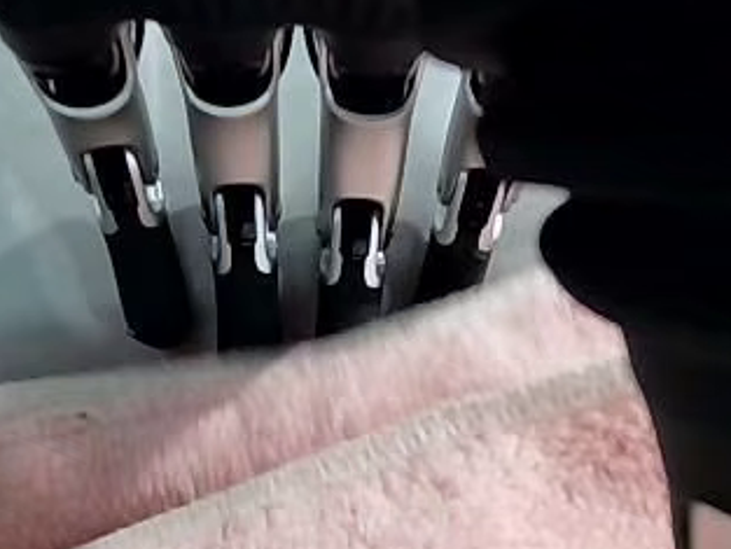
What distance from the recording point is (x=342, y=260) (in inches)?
6.46

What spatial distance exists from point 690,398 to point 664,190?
20 millimetres

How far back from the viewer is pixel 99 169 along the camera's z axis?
0.138 metres

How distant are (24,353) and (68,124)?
0.277 feet

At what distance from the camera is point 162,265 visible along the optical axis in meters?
0.164

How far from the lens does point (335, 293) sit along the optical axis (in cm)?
17.1

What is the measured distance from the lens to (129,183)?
0.142m

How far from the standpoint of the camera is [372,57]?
120 millimetres

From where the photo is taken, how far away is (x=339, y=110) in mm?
137

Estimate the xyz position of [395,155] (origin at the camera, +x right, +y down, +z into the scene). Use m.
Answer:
(0.006, -0.023, 0.147)

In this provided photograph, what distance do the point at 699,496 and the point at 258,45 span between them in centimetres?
9.4

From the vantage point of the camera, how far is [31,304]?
0.186 meters

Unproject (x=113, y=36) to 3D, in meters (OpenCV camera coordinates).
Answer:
(-0.037, -0.034, 0.110)

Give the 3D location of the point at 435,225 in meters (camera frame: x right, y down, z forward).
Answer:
(0.016, -0.011, 0.173)

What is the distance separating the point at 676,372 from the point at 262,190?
0.102 m

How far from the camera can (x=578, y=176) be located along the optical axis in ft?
0.211
